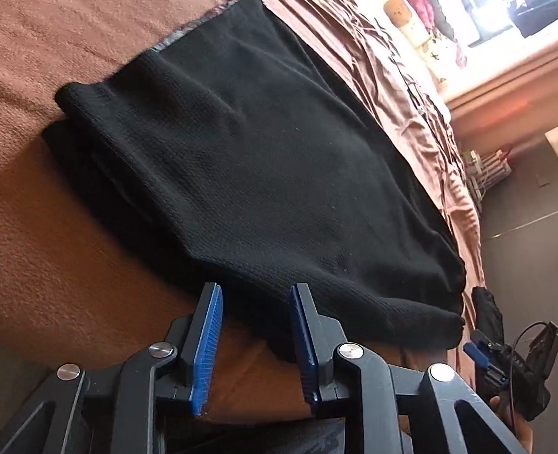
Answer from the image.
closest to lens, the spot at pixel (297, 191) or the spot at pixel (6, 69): The spot at pixel (6, 69)
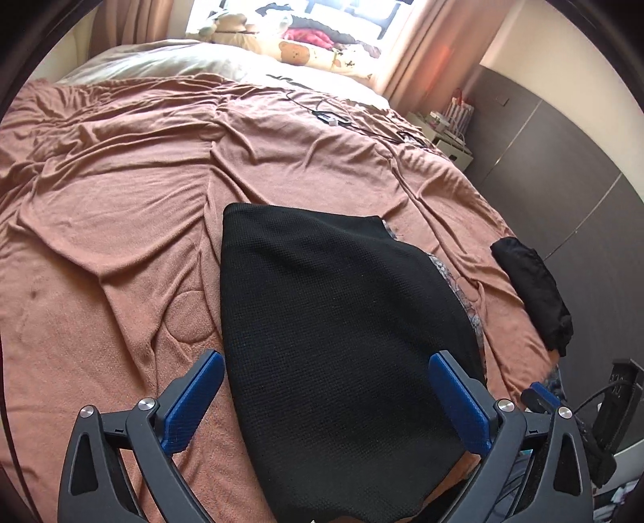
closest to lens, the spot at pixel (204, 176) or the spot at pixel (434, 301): The spot at pixel (434, 301)
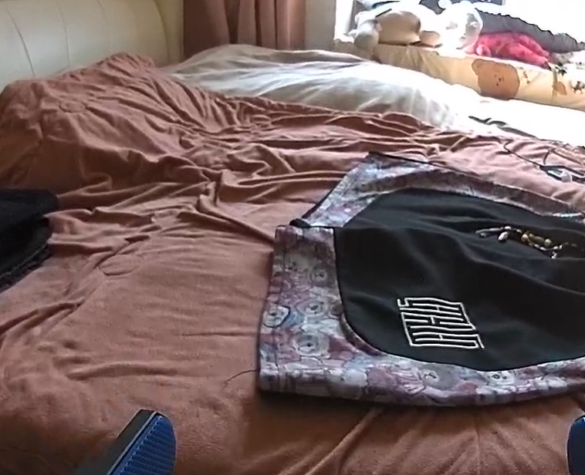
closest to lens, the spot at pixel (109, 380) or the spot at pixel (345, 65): The spot at pixel (109, 380)
